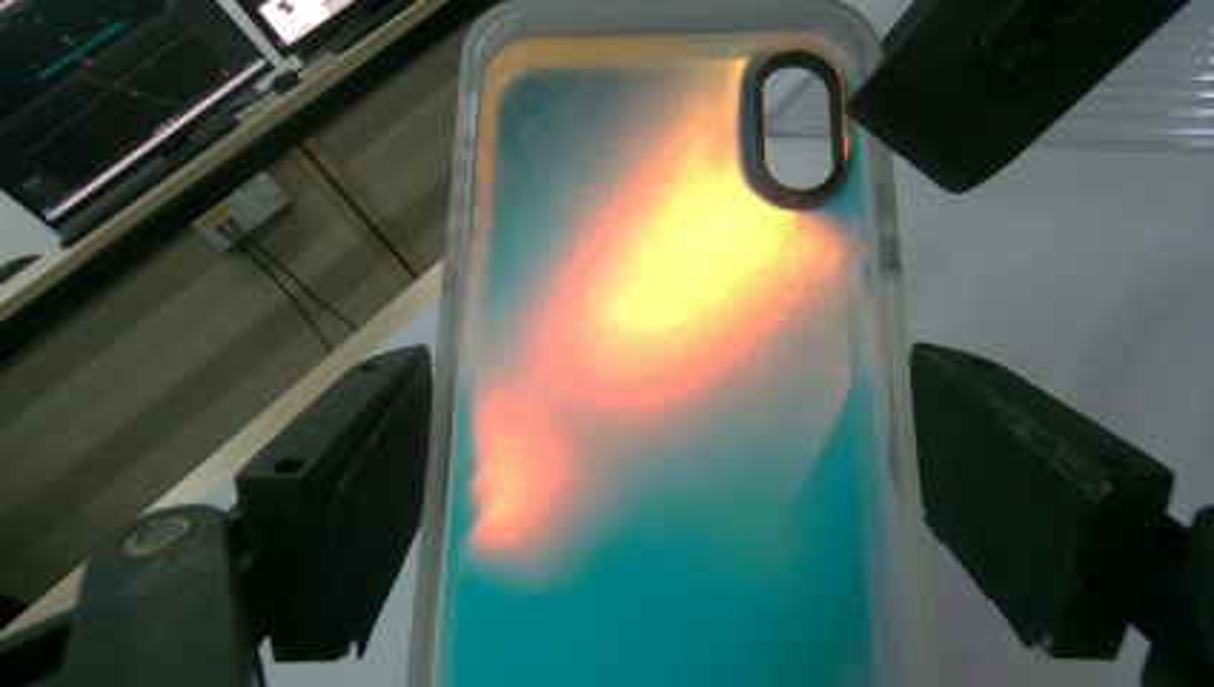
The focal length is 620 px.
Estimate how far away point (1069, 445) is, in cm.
6.1
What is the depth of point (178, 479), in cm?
129.5
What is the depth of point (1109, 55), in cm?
7.9
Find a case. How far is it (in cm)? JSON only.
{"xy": [665, 356], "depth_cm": 9.3}
